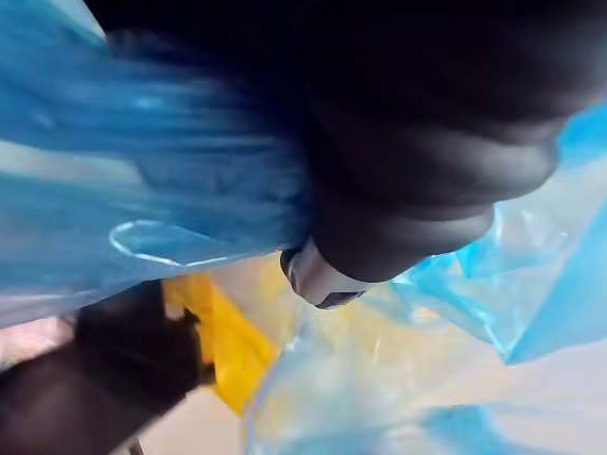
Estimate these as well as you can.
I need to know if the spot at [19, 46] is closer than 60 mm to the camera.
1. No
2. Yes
1. No
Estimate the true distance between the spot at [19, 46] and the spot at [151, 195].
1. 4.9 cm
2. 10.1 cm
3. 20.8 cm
1. 4.9 cm
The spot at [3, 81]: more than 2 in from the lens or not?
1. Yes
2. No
1. Yes
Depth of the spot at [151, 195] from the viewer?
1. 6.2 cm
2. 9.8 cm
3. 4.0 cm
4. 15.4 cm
2. 9.8 cm
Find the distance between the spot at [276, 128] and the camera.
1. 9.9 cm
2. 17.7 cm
1. 9.9 cm
